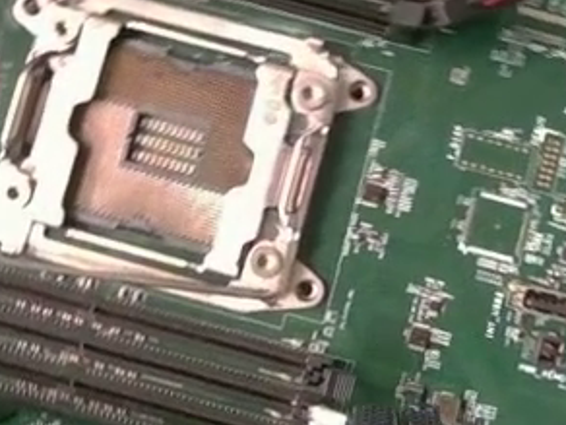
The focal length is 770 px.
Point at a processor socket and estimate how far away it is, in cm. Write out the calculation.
Location: (165, 132)
Opposite edges: (8, 110), (313, 184)
Size in pixels = √((313 - 8)² + (184 - 110)²) = 314 px
Real size ≈ 8.4 cm
Distance = focal length × real size / size in pixels = 770 × 8.4 / 314 = 20.6 cm
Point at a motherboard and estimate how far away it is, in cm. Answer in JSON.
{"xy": [136, 181], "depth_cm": 20.8}
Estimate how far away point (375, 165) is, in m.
0.211
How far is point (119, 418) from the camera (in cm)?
20.4
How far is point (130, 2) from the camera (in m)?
0.212
